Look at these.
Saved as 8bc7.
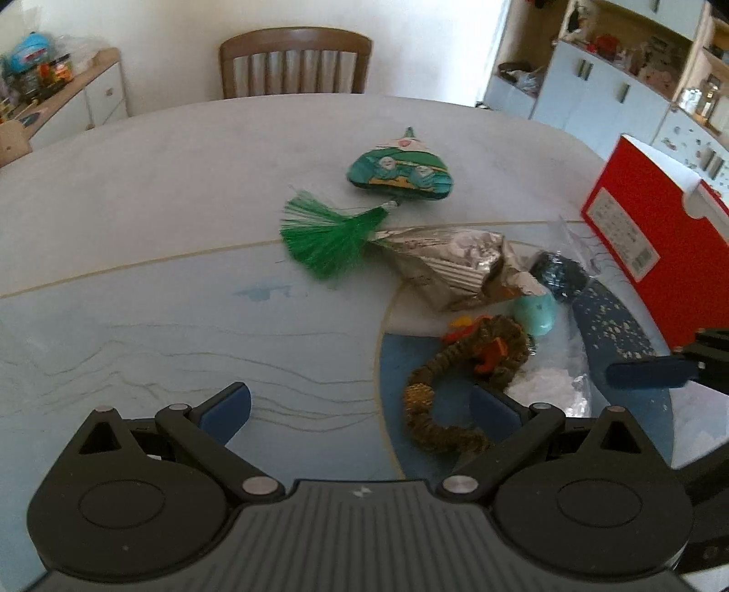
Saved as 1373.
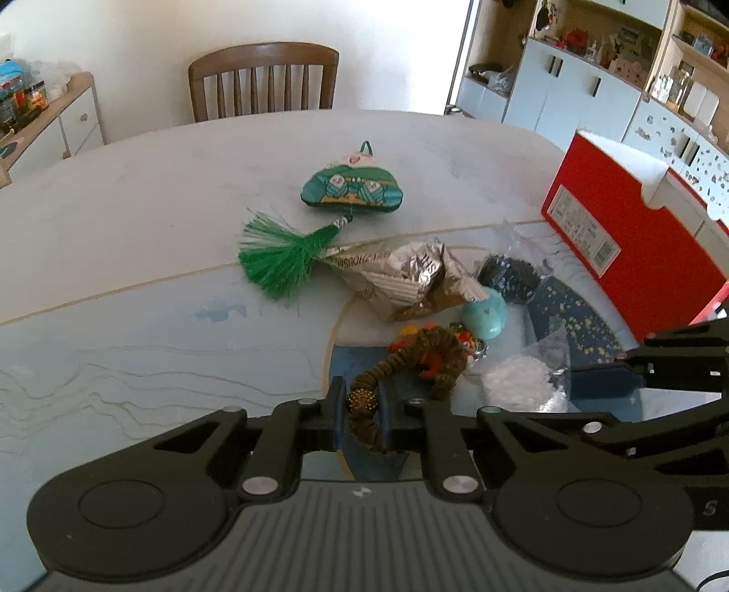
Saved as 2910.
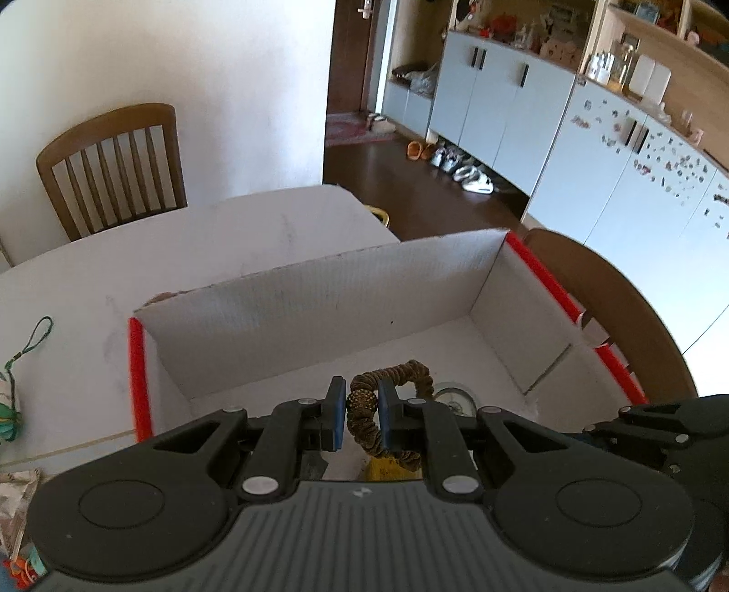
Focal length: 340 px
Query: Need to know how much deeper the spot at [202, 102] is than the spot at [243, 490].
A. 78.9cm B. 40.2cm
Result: A. 78.9cm
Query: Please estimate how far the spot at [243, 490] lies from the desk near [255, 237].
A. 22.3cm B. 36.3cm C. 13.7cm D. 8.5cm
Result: B. 36.3cm
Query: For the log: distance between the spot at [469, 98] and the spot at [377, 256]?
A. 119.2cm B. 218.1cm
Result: B. 218.1cm
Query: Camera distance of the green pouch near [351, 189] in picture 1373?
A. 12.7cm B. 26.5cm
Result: B. 26.5cm
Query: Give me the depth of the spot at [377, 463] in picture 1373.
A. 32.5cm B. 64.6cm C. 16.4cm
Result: C. 16.4cm
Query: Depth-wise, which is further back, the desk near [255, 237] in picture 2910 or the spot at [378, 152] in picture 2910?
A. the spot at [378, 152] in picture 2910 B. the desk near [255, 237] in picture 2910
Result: A. the spot at [378, 152] in picture 2910
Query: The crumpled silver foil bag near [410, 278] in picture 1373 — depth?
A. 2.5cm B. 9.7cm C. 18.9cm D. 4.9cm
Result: C. 18.9cm
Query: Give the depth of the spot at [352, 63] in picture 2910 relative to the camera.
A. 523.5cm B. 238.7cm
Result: B. 238.7cm
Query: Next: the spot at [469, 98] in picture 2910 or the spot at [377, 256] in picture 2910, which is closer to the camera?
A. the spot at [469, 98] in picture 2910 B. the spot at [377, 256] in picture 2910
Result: B. the spot at [377, 256] in picture 2910
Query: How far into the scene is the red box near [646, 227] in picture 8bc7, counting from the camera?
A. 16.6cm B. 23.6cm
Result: B. 23.6cm
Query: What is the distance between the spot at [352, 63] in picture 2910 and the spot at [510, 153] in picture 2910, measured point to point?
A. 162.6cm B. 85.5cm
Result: A. 162.6cm
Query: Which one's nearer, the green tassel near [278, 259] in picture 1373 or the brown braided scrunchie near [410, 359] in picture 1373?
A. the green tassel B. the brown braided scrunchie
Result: B. the brown braided scrunchie
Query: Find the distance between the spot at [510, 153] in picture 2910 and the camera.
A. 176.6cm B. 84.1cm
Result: A. 176.6cm
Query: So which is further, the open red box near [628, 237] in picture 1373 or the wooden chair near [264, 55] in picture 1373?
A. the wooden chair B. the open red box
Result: A. the wooden chair
